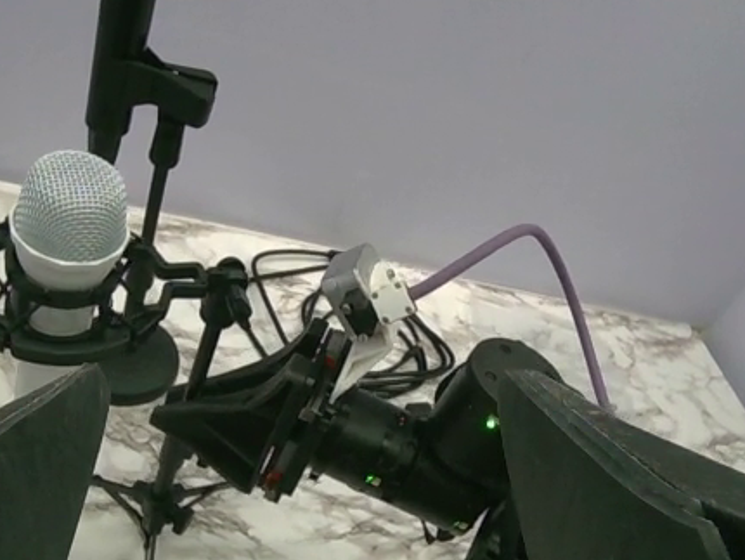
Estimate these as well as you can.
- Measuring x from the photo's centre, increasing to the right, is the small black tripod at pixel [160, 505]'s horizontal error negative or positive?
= negative
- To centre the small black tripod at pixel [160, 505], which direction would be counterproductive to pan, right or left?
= right
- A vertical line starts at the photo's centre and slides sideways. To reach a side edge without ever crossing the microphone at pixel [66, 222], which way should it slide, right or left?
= right
